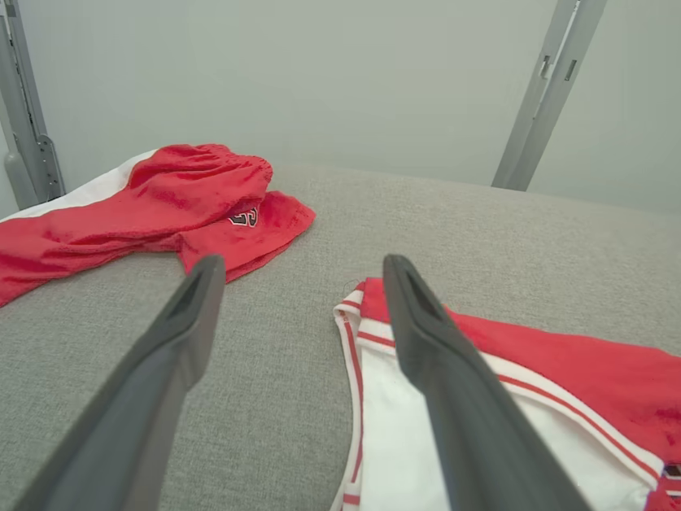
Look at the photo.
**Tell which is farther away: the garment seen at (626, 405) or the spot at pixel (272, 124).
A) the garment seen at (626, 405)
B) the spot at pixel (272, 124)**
B

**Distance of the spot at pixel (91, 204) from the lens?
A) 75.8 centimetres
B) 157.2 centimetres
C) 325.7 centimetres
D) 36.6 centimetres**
D

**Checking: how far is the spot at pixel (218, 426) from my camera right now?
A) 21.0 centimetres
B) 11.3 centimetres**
A

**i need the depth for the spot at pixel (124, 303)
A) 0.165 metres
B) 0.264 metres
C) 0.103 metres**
B

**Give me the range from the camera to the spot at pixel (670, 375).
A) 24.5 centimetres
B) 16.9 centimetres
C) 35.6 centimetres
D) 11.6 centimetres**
A

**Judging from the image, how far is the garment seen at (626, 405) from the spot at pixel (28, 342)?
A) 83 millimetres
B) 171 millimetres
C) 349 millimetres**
C

